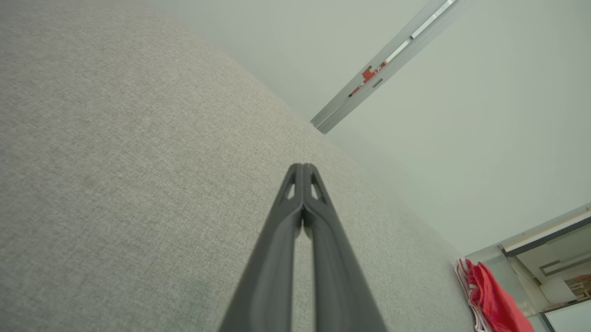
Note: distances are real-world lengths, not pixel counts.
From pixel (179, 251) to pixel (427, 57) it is 75.2 cm.
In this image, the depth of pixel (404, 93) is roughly 69.9 cm.
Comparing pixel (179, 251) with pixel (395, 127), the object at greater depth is pixel (395, 127).
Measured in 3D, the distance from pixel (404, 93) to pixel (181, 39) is 62.9 cm.
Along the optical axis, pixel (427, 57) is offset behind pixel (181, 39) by 29.8 cm.
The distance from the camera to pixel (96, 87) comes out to 19.3 cm.
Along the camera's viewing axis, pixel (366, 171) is 50.2 cm out.
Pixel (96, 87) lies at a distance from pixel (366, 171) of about 46.5 cm.
